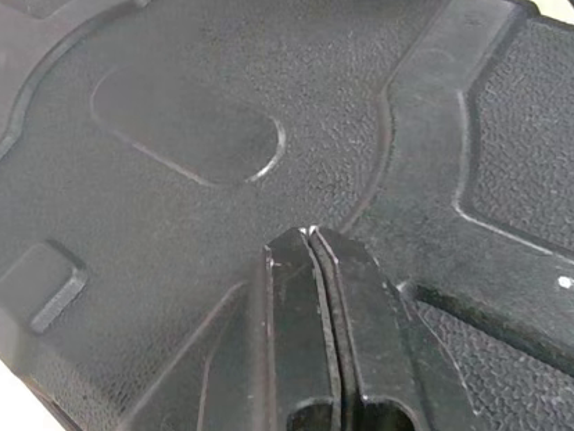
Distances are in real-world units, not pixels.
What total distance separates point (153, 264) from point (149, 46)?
0.076 m

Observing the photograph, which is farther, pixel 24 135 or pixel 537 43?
pixel 24 135

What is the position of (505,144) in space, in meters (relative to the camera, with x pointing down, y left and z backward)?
(-0.015, -0.047, -0.120)

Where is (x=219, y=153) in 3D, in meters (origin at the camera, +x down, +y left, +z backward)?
(-0.016, 0.017, -0.136)

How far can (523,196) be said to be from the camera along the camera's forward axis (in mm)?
113

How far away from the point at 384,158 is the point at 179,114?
0.058 metres

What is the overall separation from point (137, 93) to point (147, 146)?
0.021 m

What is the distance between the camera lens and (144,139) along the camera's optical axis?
0.478 feet

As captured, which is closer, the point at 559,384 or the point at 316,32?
the point at 559,384

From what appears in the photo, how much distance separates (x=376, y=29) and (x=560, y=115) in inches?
2.00

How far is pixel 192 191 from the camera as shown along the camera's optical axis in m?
0.132

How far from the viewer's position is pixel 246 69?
149mm

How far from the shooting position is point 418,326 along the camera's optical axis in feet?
0.261

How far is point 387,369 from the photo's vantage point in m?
0.064

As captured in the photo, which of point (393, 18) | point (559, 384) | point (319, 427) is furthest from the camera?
point (393, 18)

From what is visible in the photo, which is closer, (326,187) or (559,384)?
(559,384)

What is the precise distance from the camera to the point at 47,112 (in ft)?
0.532

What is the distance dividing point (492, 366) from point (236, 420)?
55mm

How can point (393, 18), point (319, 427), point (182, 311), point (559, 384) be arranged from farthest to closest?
1. point (393, 18)
2. point (182, 311)
3. point (559, 384)
4. point (319, 427)

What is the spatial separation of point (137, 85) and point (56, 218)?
0.046 meters

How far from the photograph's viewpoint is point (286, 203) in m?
0.124

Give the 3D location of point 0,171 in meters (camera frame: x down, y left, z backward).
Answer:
(-0.013, 0.082, -0.153)

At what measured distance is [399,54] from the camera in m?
0.139
